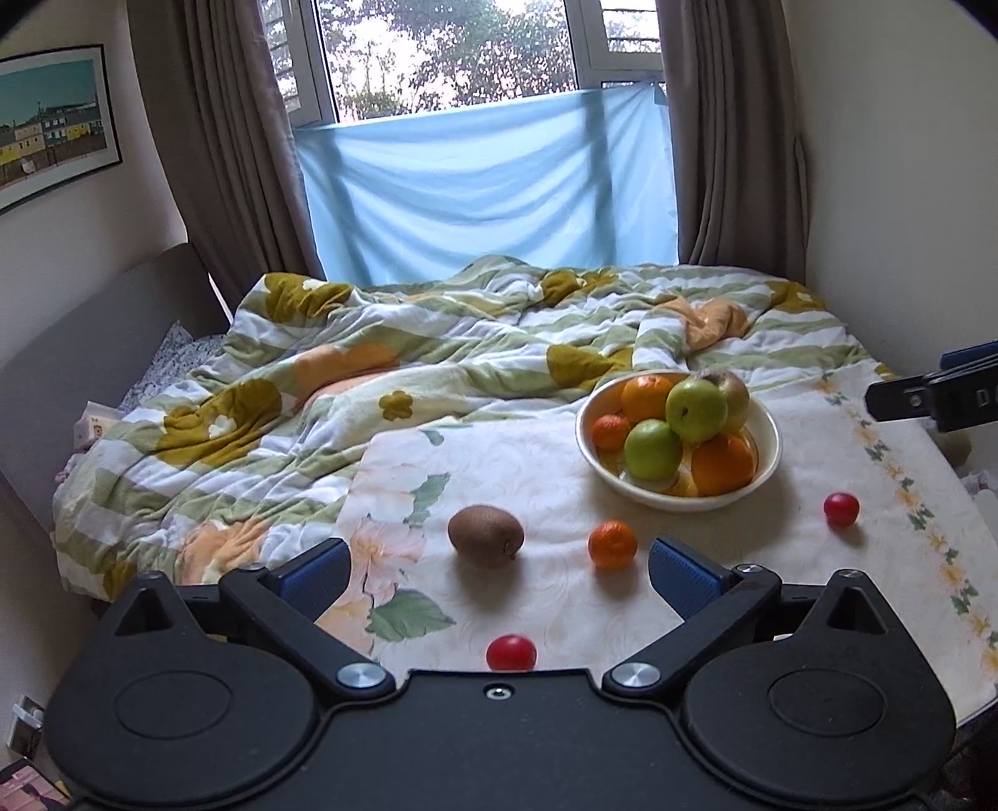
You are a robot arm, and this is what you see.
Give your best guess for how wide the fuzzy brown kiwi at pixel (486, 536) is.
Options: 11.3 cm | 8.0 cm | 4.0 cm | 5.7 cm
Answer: 5.7 cm
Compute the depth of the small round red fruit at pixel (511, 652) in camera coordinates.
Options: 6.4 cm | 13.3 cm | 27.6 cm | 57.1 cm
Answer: 27.6 cm
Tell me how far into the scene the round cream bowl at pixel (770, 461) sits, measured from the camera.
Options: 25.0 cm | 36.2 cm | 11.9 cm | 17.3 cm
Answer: 36.2 cm
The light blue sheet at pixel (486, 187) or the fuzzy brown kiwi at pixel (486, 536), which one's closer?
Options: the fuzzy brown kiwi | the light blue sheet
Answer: the fuzzy brown kiwi
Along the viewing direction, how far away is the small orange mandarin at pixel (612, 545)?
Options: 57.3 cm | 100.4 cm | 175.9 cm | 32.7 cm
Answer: 32.7 cm
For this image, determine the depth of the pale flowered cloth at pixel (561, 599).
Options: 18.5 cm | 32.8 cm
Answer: 32.8 cm
